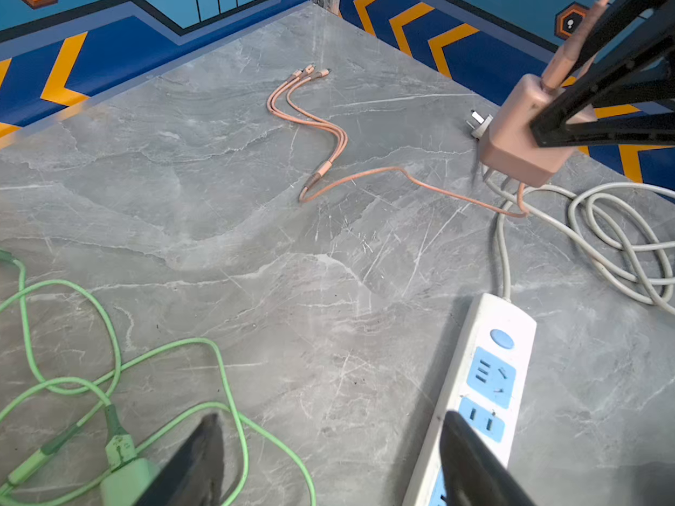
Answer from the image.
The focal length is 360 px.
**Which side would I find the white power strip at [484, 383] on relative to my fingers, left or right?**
right

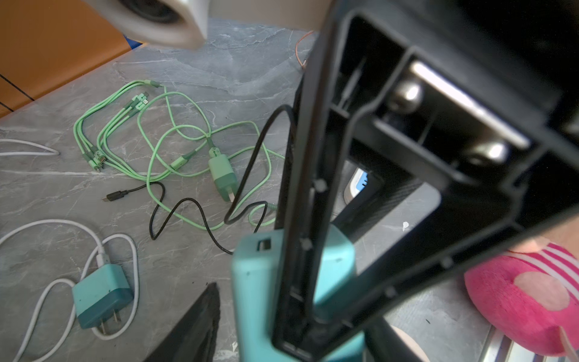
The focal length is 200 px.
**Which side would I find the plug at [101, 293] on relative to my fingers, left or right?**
left

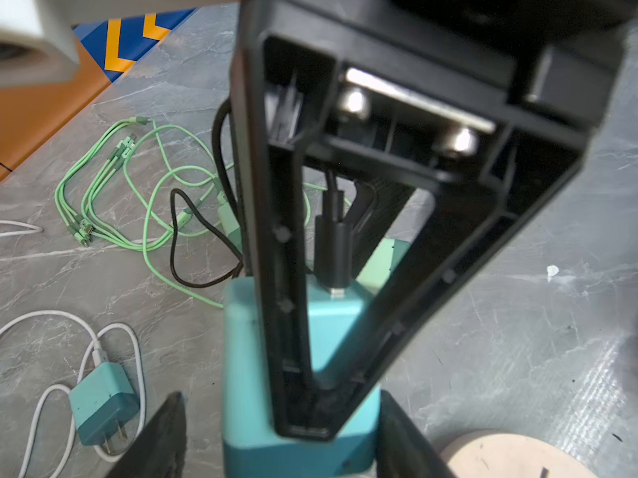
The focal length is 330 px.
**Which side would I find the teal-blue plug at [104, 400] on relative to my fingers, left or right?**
left

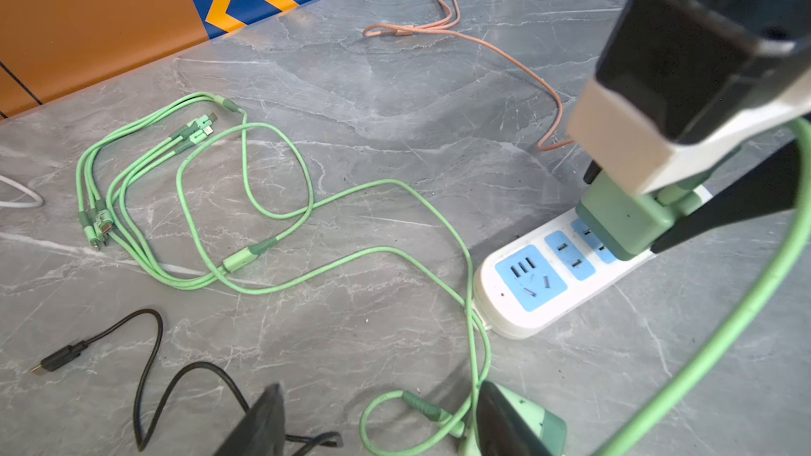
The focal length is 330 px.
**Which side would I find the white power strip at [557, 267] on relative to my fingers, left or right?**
right

